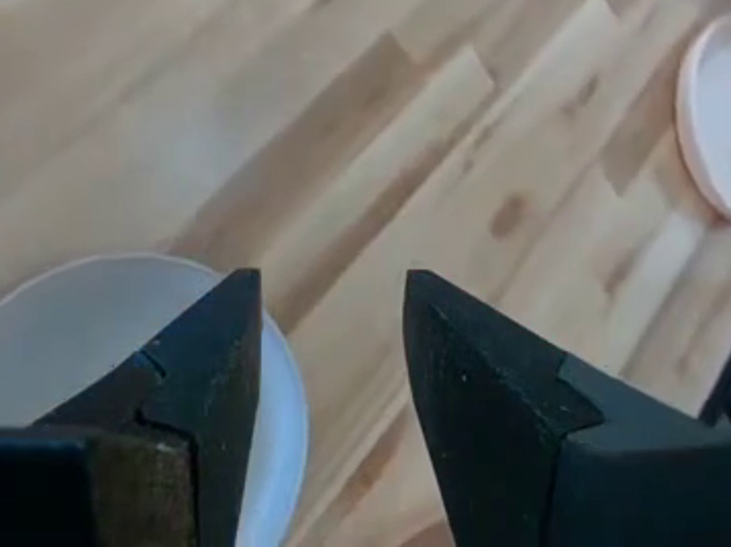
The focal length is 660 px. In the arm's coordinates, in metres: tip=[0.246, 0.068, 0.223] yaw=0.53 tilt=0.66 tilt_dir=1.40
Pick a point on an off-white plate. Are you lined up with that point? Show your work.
Off-white plate: at (66, 345)
Going straight down, the gripper lands at: (85, 287)
Offset right in the image ≈ -0.007 m
Offset up in the image ≈ -0.027 m
Image right, in the arm's axes = (cos(yaw), sin(yaw)) = (cos(0.53), sin(0.53)) = (0.863, 0.506)
Image up, in the arm's axes = (-sin(yaw), cos(yaw)) = (-0.506, 0.863)
Move = offset right * image right + offset up * image up = -0.007 * (0.863, 0.506) + (-0.027) * (-0.506, 0.863) = (0.008, -0.027) m
Target = tip + move = (0.246, 0.068) + (0.008, -0.027) = (0.254, 0.041) m
Length of the move = sqrt(0.008^2 + (-0.027)^2) = 0.028 m
Lined up (within 0.02 m)? 0.028 >= 0.02, so no
